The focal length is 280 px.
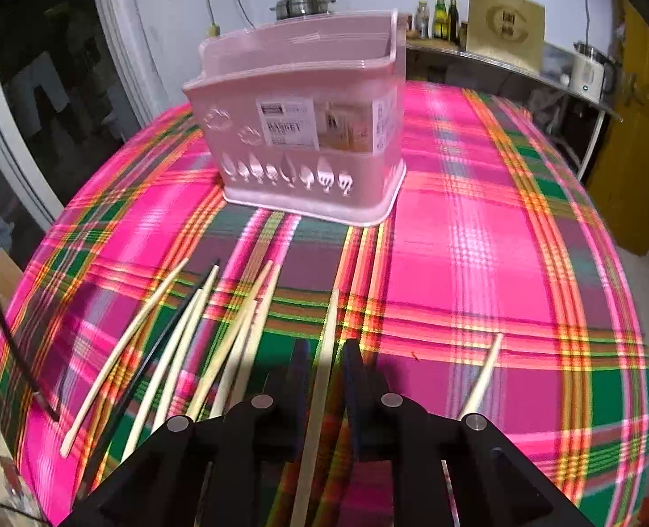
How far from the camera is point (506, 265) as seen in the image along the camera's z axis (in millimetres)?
152

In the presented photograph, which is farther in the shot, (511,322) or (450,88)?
(450,88)

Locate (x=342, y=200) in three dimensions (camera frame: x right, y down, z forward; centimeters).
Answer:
(1.2, -4.2, 18.2)

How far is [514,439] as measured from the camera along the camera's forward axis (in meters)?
0.090

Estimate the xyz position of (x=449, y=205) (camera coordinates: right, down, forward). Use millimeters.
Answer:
(95, -45, 191)

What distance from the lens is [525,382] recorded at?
10.7 cm

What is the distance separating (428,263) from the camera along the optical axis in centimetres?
16.1

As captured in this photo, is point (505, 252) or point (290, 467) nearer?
point (290, 467)

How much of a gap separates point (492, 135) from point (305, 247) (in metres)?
0.277

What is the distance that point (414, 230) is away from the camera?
0.585ft

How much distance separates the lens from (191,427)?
6.1 centimetres

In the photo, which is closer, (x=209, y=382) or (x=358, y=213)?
(x=209, y=382)

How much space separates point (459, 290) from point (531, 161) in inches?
8.52

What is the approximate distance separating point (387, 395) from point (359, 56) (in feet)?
0.587

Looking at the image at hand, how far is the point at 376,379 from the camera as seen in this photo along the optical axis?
8.9 centimetres

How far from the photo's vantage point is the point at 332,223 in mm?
191

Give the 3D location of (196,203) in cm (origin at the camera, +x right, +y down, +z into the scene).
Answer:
(-11.8, -5.6, 23.2)

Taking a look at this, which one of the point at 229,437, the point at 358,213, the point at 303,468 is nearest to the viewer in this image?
the point at 229,437

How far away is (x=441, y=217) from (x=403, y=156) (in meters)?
0.089

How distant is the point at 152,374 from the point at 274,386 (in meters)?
0.106

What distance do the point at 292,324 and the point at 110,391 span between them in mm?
139

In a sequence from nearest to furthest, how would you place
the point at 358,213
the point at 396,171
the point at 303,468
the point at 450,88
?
the point at 303,468 → the point at 358,213 → the point at 396,171 → the point at 450,88

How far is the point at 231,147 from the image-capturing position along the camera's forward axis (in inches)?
7.11
